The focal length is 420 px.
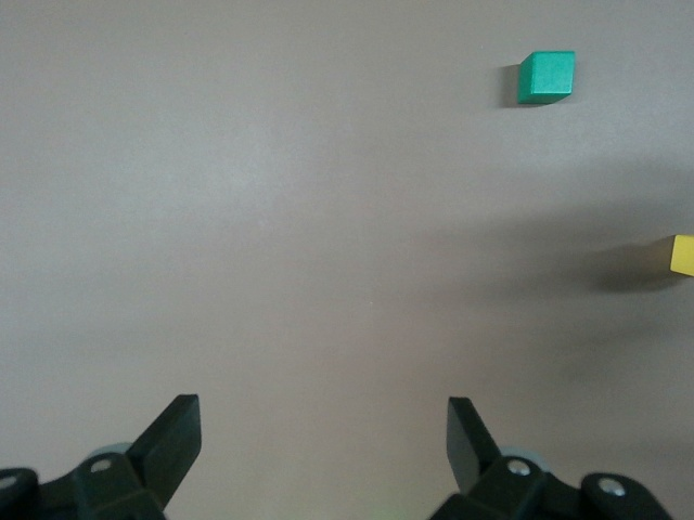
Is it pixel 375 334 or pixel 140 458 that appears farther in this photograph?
pixel 375 334

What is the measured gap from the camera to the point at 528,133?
552 mm

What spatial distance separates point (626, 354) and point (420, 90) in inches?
18.42

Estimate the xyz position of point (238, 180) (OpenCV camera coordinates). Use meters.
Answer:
(-0.156, -0.117, 0.584)

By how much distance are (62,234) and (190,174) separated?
216 mm

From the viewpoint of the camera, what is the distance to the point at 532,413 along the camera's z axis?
612 millimetres

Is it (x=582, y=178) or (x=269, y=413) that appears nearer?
(x=582, y=178)

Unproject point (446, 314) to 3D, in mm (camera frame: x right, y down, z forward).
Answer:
(136, 71, 597)

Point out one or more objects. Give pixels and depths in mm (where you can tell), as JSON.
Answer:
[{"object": "yellow cube", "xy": [683, 255]}, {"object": "green cube", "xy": [544, 77], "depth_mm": 498}]

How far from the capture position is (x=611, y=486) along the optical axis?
95mm

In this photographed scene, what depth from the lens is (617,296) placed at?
1.898 feet

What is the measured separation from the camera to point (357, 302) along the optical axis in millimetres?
602

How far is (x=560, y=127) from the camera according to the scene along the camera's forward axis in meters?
0.55

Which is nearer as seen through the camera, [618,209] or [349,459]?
[618,209]

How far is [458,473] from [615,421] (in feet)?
2.01

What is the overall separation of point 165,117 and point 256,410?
44.3 cm

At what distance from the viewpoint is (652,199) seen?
0.56m

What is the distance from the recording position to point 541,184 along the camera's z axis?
0.56 meters
